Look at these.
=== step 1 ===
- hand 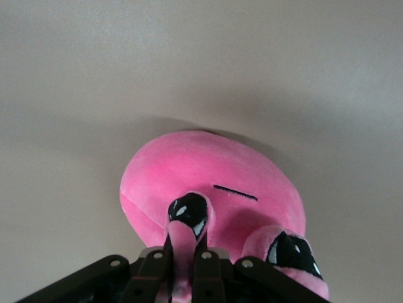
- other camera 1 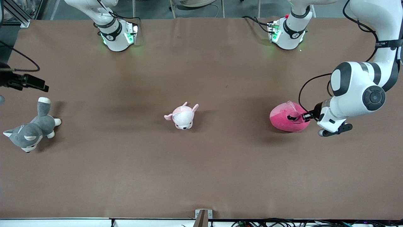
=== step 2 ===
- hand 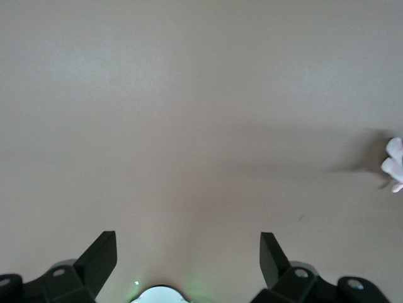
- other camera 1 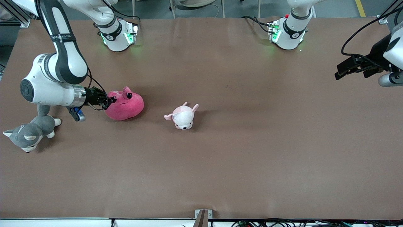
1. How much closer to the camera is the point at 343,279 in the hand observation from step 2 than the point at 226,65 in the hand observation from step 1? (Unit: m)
0.175
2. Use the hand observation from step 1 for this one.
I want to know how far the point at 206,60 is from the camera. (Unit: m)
0.272
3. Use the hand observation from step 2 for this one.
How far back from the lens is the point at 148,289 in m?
0.730
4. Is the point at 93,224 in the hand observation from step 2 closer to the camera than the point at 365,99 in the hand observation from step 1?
no
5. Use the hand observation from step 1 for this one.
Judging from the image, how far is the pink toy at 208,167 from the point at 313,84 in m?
0.177
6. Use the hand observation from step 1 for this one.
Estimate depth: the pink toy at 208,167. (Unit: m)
0.194
